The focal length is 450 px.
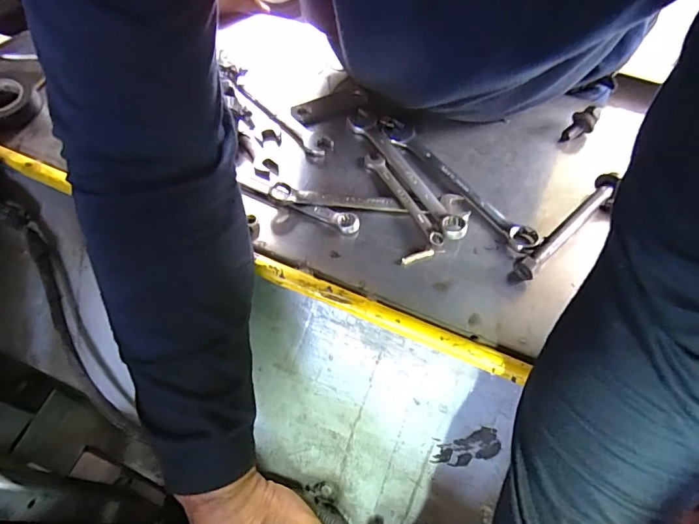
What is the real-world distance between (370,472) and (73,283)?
0.333 metres

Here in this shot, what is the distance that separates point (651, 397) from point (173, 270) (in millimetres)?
280

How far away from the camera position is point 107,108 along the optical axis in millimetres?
251

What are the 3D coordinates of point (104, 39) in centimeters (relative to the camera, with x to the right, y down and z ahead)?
(-12.7, -11.5, 23.1)

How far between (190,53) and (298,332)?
22.4 centimetres

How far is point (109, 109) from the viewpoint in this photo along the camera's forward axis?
0.824 feet

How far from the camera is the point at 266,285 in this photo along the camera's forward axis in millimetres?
374

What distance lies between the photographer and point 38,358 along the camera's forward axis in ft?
1.580

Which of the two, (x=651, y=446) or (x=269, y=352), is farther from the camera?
(x=269, y=352)

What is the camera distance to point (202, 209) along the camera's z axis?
0.296 m

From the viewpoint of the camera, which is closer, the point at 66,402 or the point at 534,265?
the point at 534,265

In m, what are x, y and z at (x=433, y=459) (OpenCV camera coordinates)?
(0.071, 0.165, 0.375)

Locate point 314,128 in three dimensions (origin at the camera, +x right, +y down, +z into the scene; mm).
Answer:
(-34, -130, 433)

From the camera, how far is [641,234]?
0.227m

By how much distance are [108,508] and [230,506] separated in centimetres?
35.8

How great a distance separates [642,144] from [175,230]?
0.271m

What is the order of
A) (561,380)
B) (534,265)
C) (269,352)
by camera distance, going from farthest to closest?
(269,352), (534,265), (561,380)

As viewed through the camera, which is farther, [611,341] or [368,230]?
[368,230]

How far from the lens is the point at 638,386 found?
22.7 cm

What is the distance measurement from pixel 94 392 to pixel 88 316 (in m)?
0.075

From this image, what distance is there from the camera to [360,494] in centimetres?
40.4

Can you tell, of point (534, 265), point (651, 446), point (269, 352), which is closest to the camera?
point (651, 446)

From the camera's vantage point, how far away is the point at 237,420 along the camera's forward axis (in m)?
0.314
